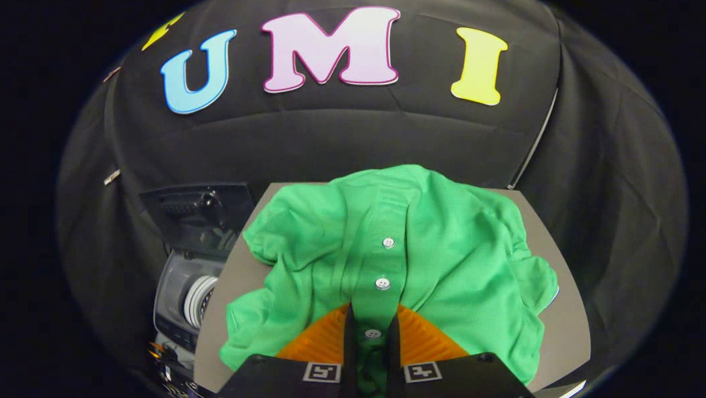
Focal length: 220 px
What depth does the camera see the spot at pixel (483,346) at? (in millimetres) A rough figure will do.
85
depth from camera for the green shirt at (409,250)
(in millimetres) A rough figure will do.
157
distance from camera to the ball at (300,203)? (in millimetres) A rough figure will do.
Not visible
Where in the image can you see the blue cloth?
No blue cloth in this image
